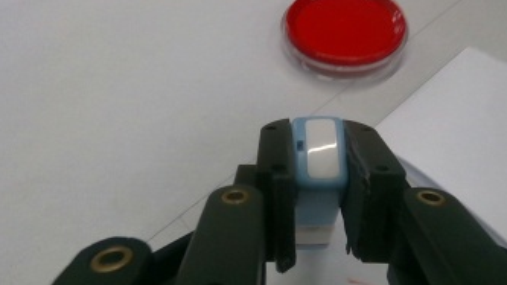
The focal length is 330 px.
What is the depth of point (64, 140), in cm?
18.3
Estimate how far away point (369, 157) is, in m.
0.091
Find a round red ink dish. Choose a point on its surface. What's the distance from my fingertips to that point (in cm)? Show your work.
Where the fingertips would meet: pixel (307, 165), depth: about 10.8 cm
Round red ink dish: pixel (344, 31), depth: about 20.3 cm
Ahead = object depth - fingertip depth = 20.3 - 10.8 = 9.5 cm
Right of the fingertips: about 2.8 cm
Down from the fingertips: about -8.7 cm
Distance = sqrt(ahead^2 + right^2 + down^2) = sqrt(9.5^2 + 2.8^2 + (-8.7)^2) = 13.2 cm
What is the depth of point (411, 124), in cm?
17.9
